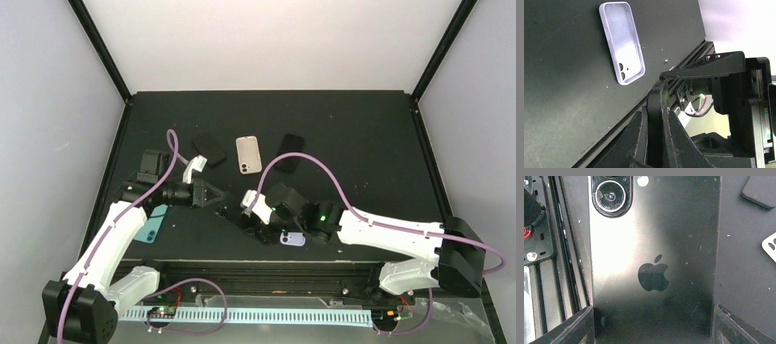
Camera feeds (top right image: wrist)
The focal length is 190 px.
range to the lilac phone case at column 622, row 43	35.4cm
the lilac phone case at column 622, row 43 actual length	15.3cm
